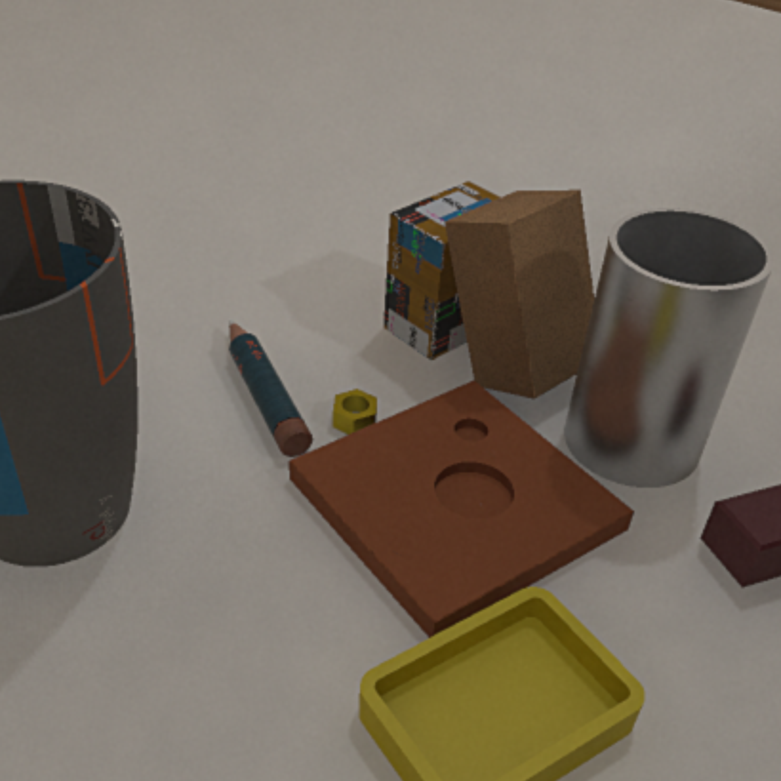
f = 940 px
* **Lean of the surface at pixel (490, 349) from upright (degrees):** 0 deg
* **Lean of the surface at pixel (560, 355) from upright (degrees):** 23 deg
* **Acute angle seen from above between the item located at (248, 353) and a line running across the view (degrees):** 66 deg
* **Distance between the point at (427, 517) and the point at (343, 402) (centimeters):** 8 centimetres
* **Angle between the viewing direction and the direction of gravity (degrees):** 51 deg
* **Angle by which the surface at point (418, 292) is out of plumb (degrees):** 0 deg
